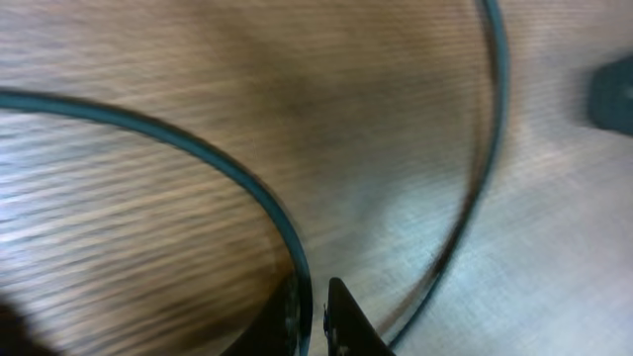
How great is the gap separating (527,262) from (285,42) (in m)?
0.154

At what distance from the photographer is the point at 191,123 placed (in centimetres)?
8.1

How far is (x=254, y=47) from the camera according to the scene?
8.6 centimetres

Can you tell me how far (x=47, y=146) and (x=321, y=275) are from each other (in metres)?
0.080

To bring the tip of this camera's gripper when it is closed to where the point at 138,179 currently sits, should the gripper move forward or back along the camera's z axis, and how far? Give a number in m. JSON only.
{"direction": "back", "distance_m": 0.017}

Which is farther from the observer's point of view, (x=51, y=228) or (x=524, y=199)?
(x=524, y=199)

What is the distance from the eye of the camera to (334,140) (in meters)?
0.100

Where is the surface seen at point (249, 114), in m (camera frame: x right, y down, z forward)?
(-0.018, -0.018, 0.087)

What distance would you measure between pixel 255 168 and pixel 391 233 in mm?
55

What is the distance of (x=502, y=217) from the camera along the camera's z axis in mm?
143

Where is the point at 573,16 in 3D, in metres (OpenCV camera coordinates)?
(0.117, -0.074, 0.145)

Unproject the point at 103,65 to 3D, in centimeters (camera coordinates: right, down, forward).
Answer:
(-4.8, -2.6, 7.2)

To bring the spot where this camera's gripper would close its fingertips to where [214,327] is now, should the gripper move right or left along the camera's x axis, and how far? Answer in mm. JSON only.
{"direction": "left", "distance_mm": 29}

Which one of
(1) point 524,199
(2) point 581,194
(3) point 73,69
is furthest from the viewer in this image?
(2) point 581,194

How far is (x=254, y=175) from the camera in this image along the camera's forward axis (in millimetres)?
90

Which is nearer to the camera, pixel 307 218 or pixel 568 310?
pixel 307 218

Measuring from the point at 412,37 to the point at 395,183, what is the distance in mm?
50

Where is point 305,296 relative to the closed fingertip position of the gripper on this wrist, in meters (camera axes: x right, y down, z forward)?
(-0.003, 0.003, 0.006)

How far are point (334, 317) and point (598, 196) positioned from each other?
0.190 metres

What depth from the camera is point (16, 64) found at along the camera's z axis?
0.065 meters

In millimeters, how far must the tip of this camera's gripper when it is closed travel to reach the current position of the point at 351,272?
20

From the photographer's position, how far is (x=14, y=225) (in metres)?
0.069

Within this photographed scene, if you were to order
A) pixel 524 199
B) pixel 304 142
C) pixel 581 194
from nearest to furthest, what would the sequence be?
pixel 304 142, pixel 524 199, pixel 581 194

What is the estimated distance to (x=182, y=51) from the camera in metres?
0.078

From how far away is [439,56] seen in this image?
4.48 inches

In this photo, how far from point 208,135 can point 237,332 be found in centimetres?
5.8

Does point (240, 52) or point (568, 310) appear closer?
point (240, 52)
